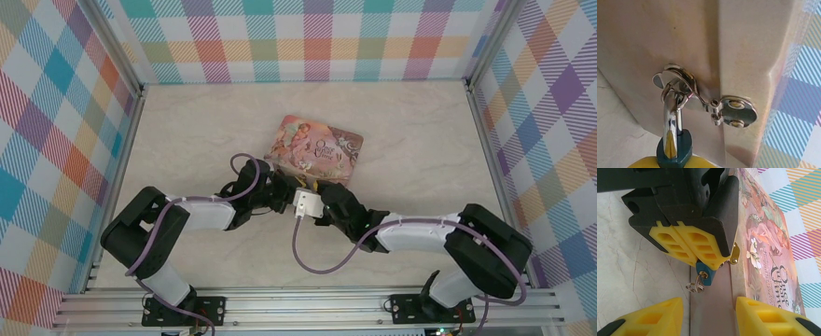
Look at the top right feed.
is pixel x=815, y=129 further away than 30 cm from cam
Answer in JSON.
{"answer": true}
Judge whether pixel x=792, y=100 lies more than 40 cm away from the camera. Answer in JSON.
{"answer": true}
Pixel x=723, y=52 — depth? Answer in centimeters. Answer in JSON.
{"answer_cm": 7.3}
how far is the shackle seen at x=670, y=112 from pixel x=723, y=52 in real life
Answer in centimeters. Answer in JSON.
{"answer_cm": 2.5}
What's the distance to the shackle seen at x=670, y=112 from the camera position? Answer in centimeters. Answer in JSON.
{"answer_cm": 8.4}
